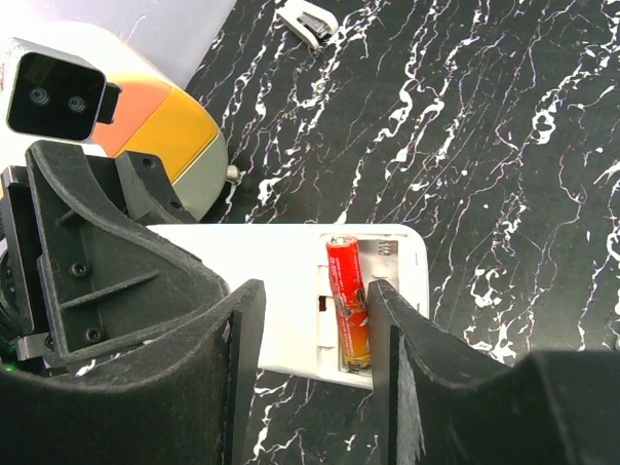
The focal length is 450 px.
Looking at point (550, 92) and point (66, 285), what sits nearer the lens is point (66, 285).
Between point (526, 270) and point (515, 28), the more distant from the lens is point (515, 28).
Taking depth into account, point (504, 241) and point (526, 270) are 3.7 cm apart.
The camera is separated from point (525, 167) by 46.4 cm.
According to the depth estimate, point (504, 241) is 44.6 cm from the camera.
